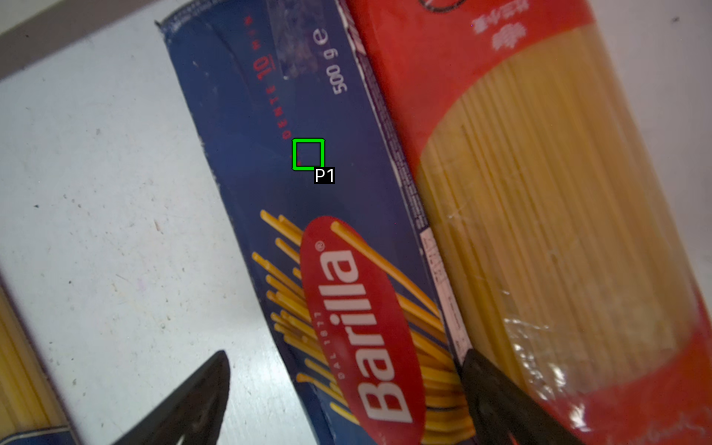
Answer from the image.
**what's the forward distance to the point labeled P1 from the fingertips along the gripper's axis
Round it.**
About 3 cm.

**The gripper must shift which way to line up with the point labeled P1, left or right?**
Left.

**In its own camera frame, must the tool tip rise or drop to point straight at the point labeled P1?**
Up.

